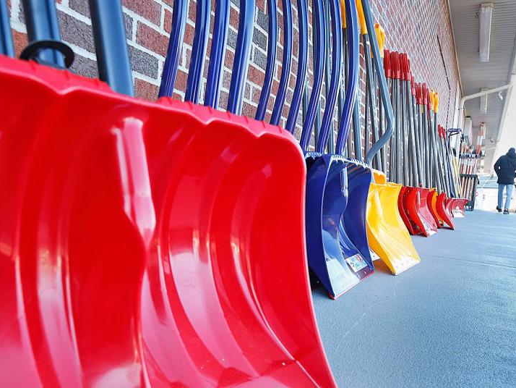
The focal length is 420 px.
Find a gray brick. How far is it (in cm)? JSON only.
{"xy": [76, 32], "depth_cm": 133.4}
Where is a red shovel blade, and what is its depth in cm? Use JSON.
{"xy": [420, 212], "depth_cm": 358.5}
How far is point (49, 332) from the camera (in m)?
0.826
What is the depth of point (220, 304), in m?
1.055
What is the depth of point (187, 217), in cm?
106.8
